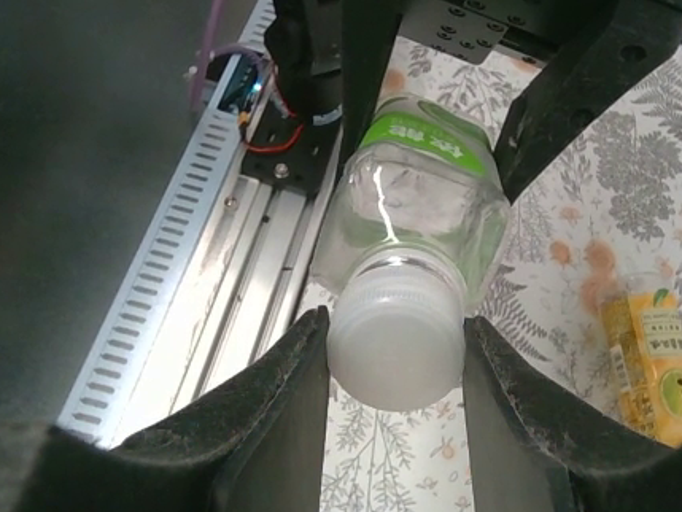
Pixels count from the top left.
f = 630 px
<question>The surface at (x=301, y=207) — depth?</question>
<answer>About 54.5 cm.</answer>
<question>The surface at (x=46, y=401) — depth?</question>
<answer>About 45.4 cm.</answer>
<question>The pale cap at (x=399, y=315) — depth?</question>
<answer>About 13.8 cm.</answer>
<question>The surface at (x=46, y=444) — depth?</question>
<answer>About 3.8 cm.</answer>
